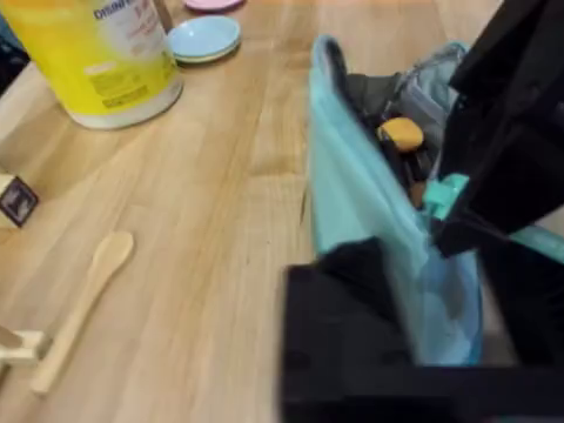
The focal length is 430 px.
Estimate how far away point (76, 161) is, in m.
0.363
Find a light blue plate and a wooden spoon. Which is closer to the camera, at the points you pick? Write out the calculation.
Light blue plate: pixel (205, 35), depth ~ 45.8 cm
Wooden spoon: pixel (116, 246), depth ~ 30.1 cm
Depths: 30.1 < 45.8
Answer: wooden spoon
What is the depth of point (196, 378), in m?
0.242
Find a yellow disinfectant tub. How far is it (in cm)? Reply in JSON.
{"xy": [93, 40], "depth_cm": 32.3}
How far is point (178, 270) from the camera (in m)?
0.288
